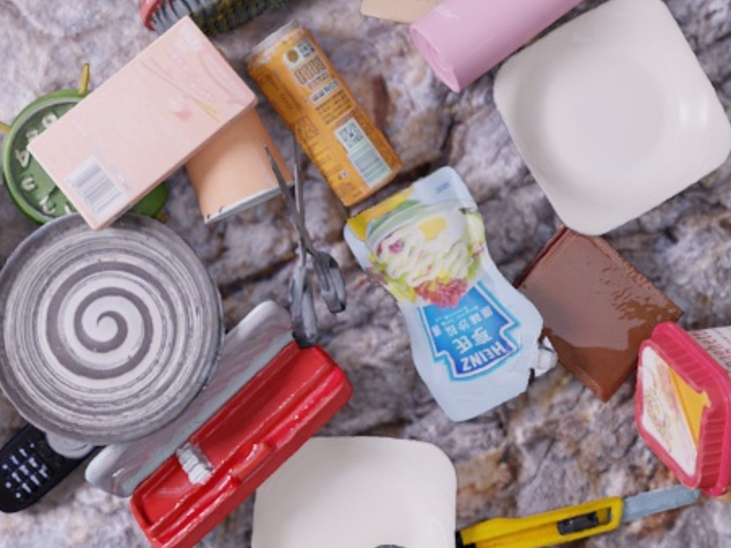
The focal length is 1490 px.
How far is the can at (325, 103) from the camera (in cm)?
117.1
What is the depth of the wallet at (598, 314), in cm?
120.5
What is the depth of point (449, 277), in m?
1.165
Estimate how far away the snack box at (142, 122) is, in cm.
111.4
